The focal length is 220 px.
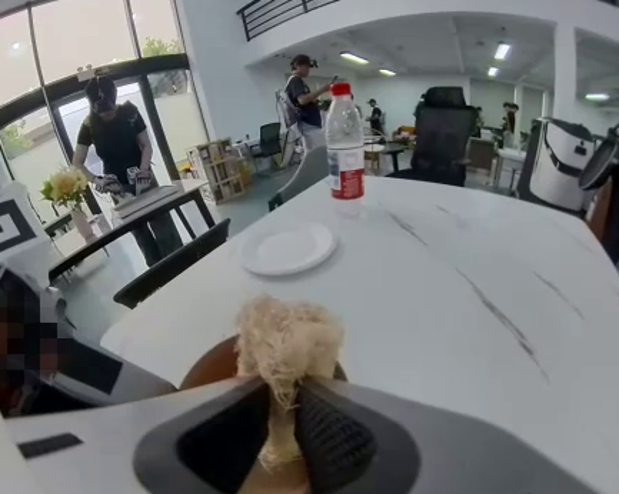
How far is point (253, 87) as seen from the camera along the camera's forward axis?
12.814ft

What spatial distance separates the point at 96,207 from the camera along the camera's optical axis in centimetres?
253.4

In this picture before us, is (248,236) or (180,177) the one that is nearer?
(248,236)

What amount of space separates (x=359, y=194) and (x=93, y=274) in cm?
319.8

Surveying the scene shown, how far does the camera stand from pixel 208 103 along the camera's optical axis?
3347 millimetres

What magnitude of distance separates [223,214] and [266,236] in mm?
2520

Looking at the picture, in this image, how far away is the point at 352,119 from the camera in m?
0.320

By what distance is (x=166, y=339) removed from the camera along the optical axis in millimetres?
207

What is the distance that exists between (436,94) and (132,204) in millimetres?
2207

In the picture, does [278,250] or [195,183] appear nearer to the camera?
[278,250]

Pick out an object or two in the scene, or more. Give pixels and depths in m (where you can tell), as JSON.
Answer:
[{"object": "white plate", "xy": [288, 247], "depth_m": 0.335}, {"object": "brown bowl", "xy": [208, 366]}, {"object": "water bottle", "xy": [345, 143]}]

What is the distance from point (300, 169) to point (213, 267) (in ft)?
2.716

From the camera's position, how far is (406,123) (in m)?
5.812

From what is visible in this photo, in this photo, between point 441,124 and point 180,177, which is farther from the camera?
point 180,177

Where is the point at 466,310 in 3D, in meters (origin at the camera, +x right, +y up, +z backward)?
(0.170, -0.064, -0.201)

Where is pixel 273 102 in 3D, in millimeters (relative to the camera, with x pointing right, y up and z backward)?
(-731, 3268, -4361)

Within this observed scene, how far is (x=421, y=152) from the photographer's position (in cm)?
169.5

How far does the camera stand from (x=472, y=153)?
361.1 cm
